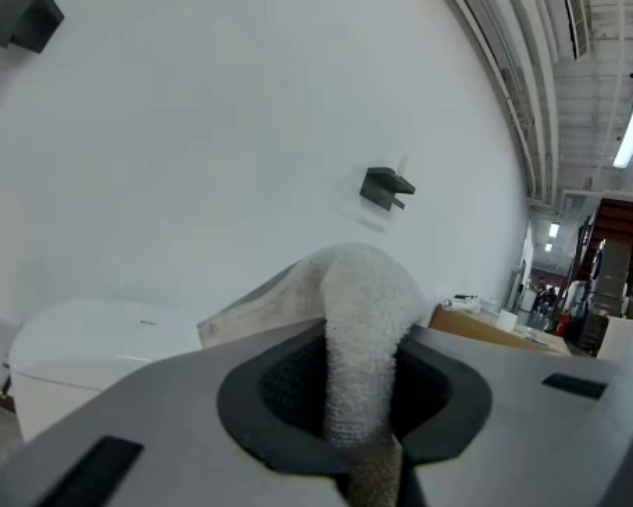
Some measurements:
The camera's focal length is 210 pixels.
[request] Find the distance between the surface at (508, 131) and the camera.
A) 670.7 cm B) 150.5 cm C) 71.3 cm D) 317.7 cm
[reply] B
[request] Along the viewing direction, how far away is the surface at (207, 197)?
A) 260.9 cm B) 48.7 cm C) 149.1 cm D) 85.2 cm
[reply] B
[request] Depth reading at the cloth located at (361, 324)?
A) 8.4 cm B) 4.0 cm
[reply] A
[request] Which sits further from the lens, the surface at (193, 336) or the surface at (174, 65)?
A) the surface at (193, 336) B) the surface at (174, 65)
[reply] A
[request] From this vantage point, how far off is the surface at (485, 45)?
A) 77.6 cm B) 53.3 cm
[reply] A
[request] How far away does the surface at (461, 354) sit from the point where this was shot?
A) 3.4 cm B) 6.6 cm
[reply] B
